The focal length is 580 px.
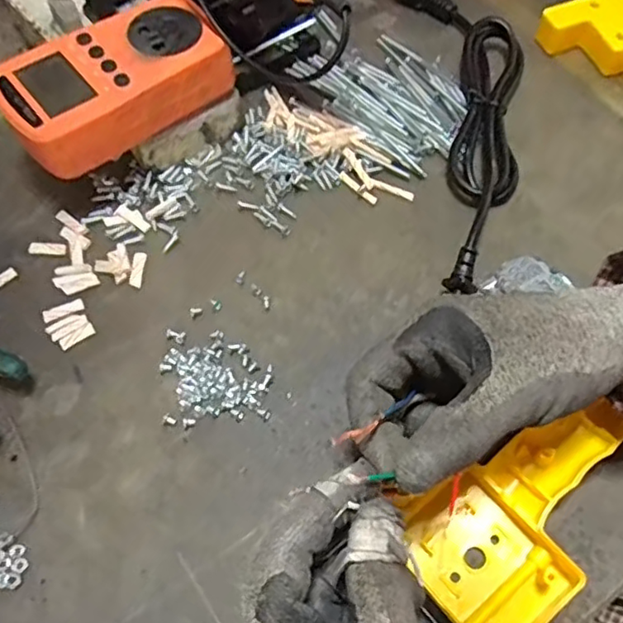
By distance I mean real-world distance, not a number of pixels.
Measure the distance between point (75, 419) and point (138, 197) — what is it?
14.7cm

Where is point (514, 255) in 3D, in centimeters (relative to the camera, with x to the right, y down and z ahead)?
(13.0, -3.6, 36.7)

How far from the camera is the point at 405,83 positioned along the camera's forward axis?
17.25 inches

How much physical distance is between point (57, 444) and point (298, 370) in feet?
0.434

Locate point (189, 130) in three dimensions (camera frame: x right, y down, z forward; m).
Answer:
(-0.074, -0.111, 0.398)

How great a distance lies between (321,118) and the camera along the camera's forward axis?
1.374ft

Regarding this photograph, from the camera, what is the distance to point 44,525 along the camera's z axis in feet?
0.980

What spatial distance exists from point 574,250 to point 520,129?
100 millimetres

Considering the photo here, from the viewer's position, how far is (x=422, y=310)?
24.0 cm

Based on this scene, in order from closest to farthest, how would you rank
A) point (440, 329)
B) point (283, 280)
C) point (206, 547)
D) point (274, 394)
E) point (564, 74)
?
point (440, 329), point (206, 547), point (274, 394), point (283, 280), point (564, 74)

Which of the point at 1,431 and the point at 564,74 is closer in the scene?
the point at 1,431

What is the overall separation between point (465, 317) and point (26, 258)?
27.7 cm

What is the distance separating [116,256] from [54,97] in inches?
3.47

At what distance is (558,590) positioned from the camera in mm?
256

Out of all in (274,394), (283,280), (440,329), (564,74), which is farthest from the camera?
(564,74)

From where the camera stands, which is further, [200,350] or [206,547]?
[200,350]

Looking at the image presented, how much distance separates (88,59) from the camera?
0.367 meters

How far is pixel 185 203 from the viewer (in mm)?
397

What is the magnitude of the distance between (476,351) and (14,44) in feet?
1.394

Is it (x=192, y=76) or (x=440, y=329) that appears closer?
(x=440, y=329)

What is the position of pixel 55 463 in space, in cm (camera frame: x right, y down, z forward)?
(-13.2, 8.0, 31.6)

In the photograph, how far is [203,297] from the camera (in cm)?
35.9

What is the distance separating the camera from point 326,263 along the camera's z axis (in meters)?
0.370
